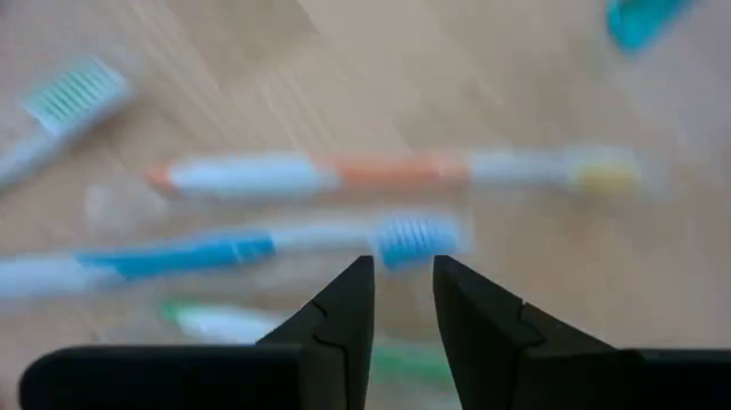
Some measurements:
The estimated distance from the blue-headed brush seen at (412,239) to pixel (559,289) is 6 centimeters.
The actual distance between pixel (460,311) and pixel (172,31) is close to 16 centimeters.
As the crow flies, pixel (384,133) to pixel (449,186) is 3 centimeters.
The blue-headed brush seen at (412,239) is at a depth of 14 centimeters.
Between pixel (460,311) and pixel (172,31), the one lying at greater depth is pixel (172,31).
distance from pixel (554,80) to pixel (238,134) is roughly 14 centimeters
